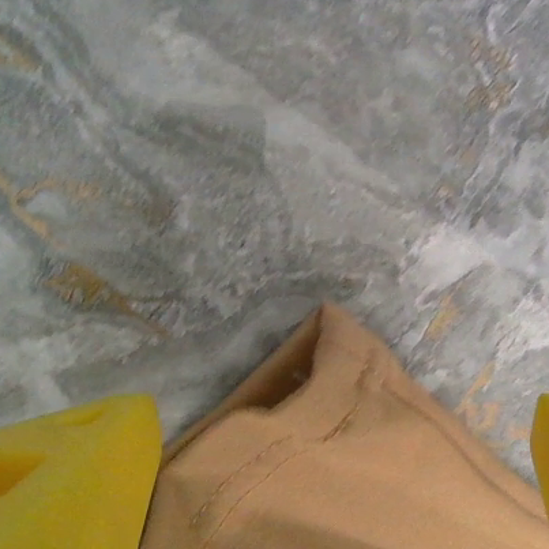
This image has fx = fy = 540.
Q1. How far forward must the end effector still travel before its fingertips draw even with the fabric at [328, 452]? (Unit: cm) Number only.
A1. 1.7

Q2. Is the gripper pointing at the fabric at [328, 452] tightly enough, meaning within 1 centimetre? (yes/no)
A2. No

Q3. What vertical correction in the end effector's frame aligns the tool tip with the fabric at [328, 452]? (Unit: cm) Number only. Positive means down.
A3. 2.7

